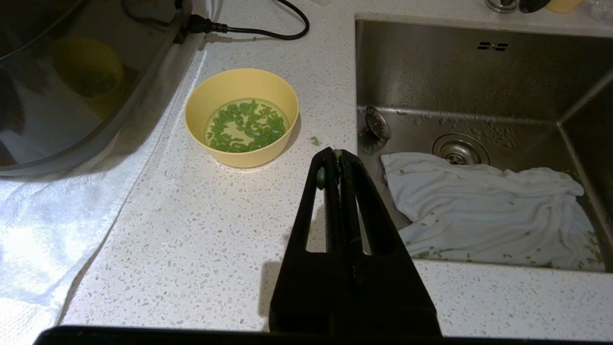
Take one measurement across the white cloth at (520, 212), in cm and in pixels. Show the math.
True size ≈ 30.4 cm
Edge pixels: (394, 203), (589, 218)
Size in the image = √((589 - 394)² + (218 - 203)²) = 196 px
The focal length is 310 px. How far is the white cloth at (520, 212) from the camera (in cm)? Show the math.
Distance from the camera = focal length · true size / size in the image = 310 · 30.4 / 196 = 48.1 cm
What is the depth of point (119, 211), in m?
0.33
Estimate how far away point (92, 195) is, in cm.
33.5
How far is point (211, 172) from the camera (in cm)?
34.2
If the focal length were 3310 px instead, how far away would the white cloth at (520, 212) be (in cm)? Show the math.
Distance from the camera = focal length · true size / size in the image = 3310 · 30.4 / 196 = 513.4 cm
